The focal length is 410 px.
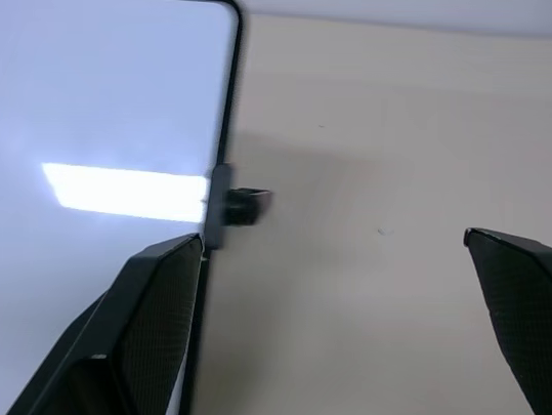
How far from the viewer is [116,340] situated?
6.2 centimetres

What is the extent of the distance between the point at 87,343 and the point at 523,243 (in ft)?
0.279

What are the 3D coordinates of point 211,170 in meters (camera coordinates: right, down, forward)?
(-0.029, -0.017, 0.182)

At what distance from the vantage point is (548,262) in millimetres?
73

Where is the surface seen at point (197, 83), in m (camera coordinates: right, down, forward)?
(-0.036, -0.058, 0.189)

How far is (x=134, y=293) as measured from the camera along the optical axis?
7.0 cm

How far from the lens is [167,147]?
0.185 meters

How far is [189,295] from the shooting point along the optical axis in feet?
0.311

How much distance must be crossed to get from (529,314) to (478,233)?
27 millimetres

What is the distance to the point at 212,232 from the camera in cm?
16.7

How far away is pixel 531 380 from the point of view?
0.075 m

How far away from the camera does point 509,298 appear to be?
0.083 m

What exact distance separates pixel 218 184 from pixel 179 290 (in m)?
0.089

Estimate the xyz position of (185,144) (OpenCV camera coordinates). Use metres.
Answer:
(-0.041, -0.028, 0.185)

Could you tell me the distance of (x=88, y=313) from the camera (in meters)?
0.071

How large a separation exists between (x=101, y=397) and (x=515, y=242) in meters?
0.085
